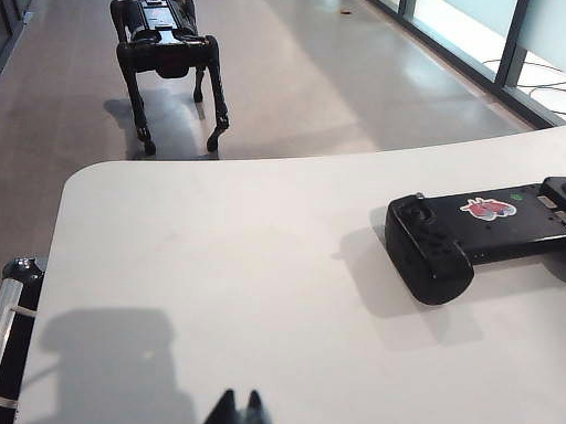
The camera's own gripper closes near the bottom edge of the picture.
<question>The remote control at (511, 230), left of the hand or right of it? Return JSON.</question>
<answer>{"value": "right"}</answer>
<question>find the forward offset of the remote control at (511, 230) from the fingertips along the approach axis
Answer in inches. Return JSON.</question>
<answer>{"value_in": 12.7}</answer>
